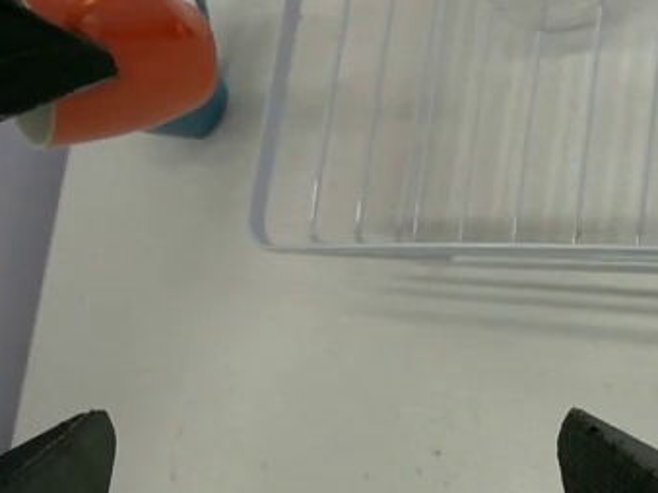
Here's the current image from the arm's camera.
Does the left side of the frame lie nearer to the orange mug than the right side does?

yes

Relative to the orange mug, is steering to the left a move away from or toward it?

toward

